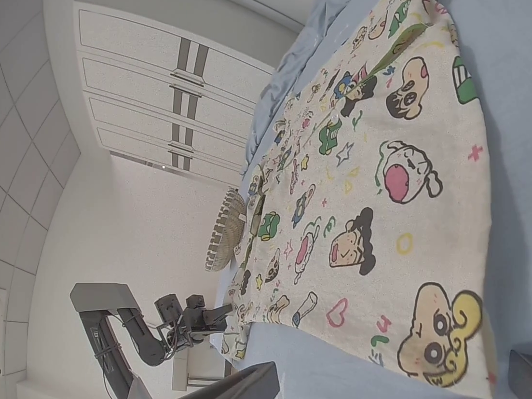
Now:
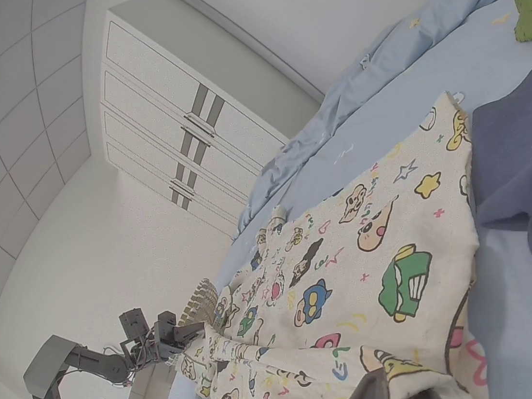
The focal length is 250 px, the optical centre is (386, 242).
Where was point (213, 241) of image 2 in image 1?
[221, 195]
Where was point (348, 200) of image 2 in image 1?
[354, 41]
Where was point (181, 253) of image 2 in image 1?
[192, 214]
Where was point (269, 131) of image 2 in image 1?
[257, 67]
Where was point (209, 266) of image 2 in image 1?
hidden
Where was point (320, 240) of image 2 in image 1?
[337, 72]
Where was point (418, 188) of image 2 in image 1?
out of view
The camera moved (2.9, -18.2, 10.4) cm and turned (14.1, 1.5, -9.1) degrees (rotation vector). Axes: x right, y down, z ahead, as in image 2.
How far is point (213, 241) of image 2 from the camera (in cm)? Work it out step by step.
Same point in image 1: (221, 195)
Lens distortion: too large to triangulate
Estimated depth ≈ 226.4 cm
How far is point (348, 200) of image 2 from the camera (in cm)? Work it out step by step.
Same point in image 1: (354, 41)
Lens distortion: too large to triangulate
Estimated depth ≈ 29.2 cm
